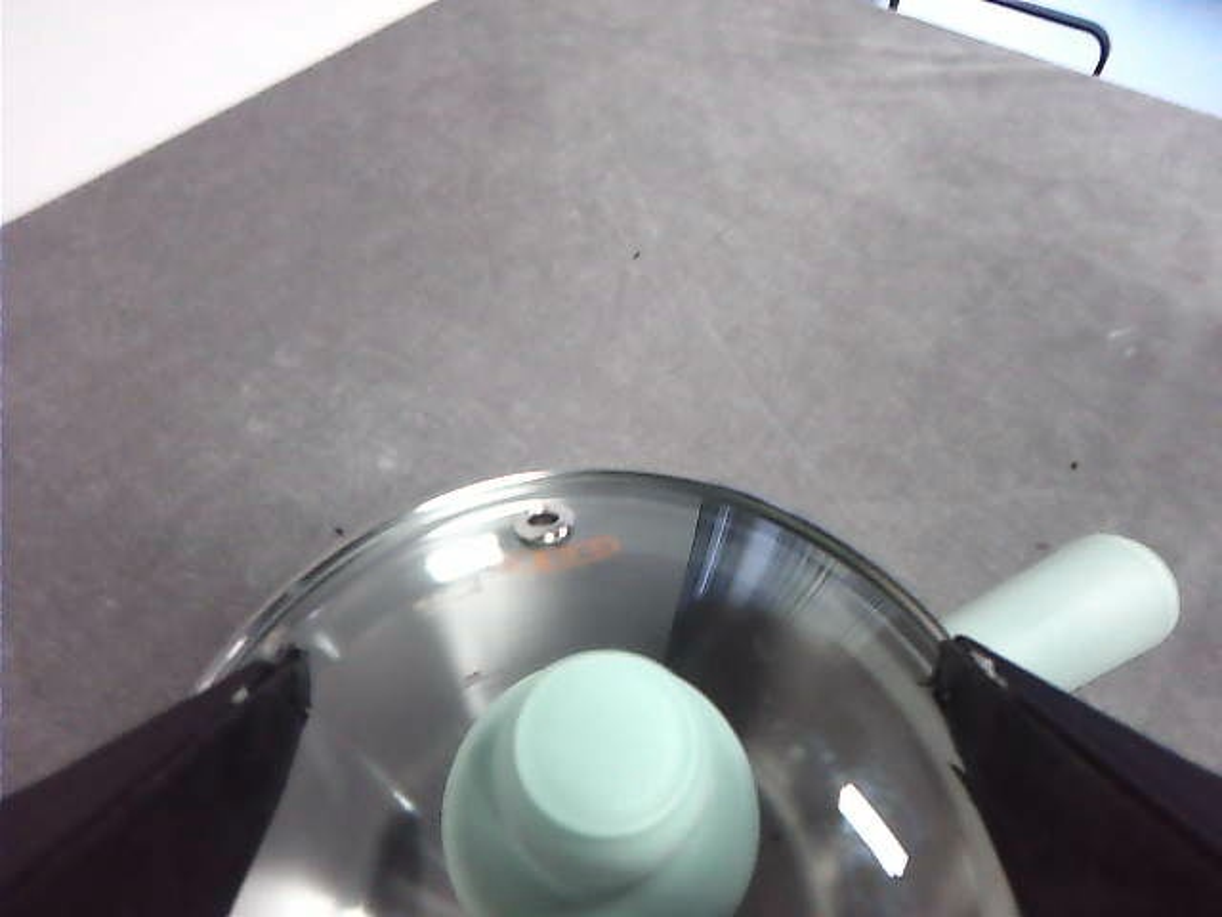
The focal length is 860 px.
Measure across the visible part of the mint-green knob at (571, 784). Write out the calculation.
Actual span ~ 4.8 cm
Opposite edges: (447, 784), (753, 784)
Span in the image = 753 - 447 = 306 px
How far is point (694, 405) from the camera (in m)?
0.410
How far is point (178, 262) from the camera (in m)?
0.453
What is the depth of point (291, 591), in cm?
17.2
